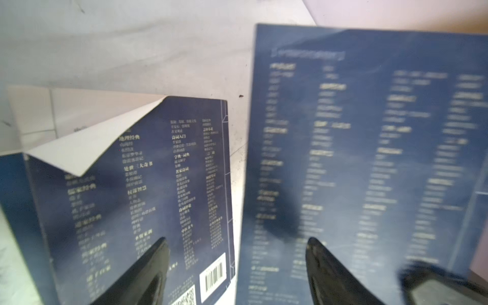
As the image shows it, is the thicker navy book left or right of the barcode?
Right.

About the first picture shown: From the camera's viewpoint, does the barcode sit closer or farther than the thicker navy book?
Farther.

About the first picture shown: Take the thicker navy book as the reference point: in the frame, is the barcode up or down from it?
Down.

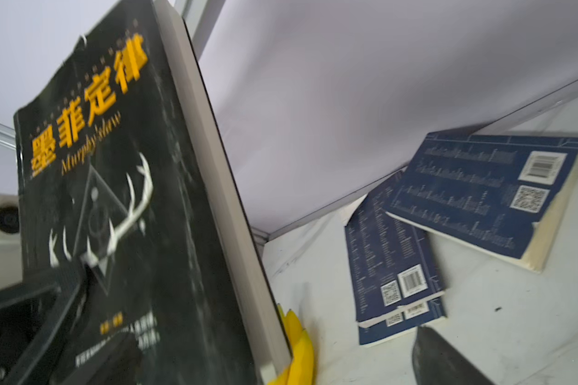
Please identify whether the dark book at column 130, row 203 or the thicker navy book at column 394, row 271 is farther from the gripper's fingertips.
The thicker navy book.

